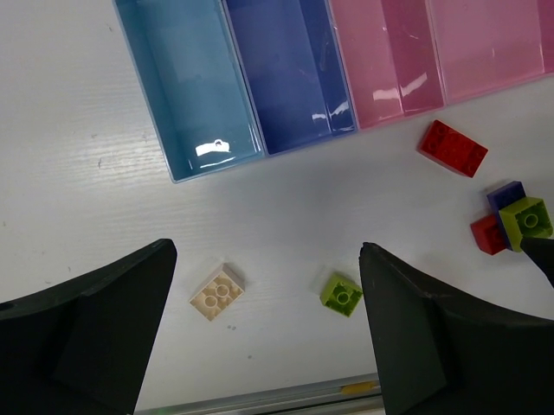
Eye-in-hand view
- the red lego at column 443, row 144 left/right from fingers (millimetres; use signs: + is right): 166
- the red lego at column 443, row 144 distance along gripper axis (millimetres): 177
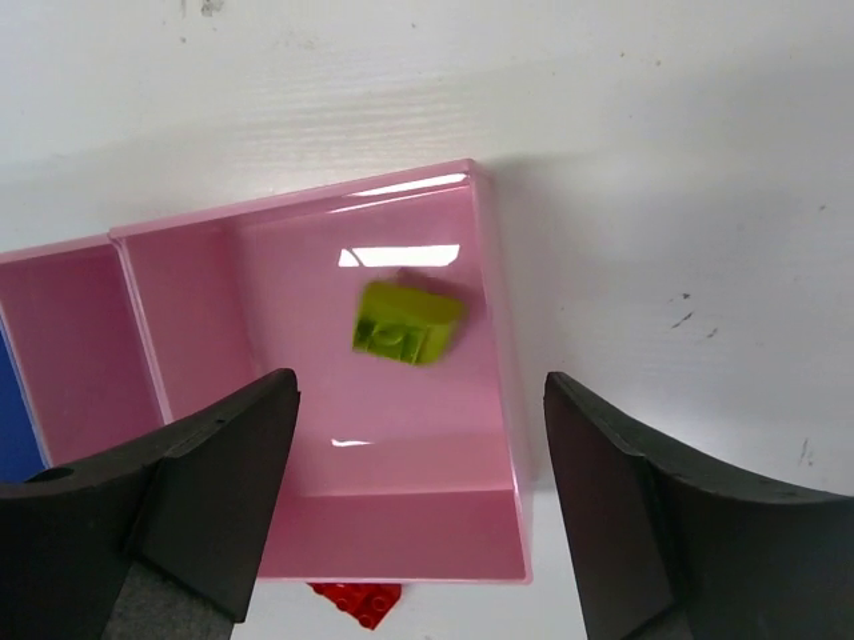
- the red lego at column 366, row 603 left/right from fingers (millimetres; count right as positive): -35
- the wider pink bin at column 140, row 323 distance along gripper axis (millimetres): 57
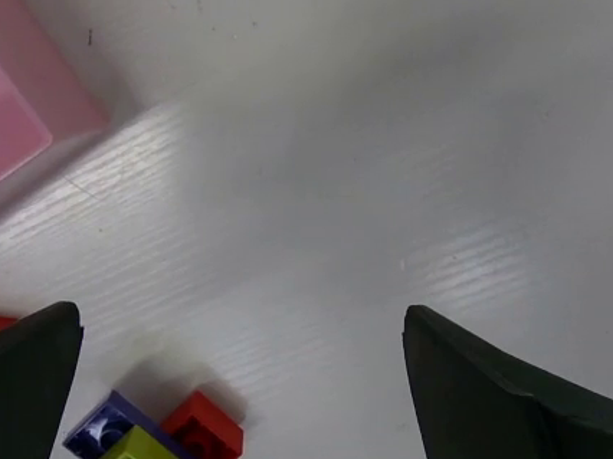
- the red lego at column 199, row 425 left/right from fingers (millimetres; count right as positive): -22
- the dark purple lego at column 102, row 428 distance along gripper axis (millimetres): 15
